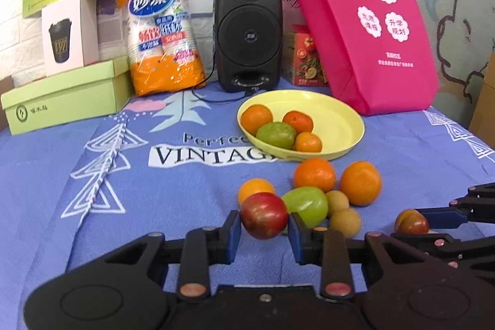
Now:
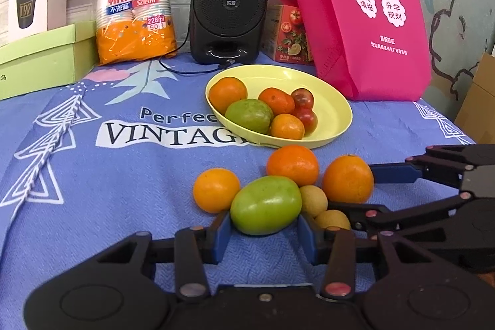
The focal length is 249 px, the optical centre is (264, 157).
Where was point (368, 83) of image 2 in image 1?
[379, 98]
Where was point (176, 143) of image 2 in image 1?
[217, 161]
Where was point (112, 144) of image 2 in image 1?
[163, 164]
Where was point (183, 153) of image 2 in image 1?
[224, 169]
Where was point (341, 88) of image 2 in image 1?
[354, 105]
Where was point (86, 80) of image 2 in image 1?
[127, 110]
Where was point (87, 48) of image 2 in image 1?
[123, 81]
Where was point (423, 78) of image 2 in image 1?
[430, 87]
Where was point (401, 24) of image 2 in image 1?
[405, 38]
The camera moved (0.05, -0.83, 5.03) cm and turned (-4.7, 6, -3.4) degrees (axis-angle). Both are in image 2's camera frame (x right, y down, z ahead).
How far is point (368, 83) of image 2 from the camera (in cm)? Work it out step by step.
In image 1: (379, 98)
Lens distortion: too large to triangulate
Depth: about 35.9 cm
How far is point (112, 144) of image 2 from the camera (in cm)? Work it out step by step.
In image 1: (163, 164)
Lens distortion: too large to triangulate
Depth: about 20.0 cm
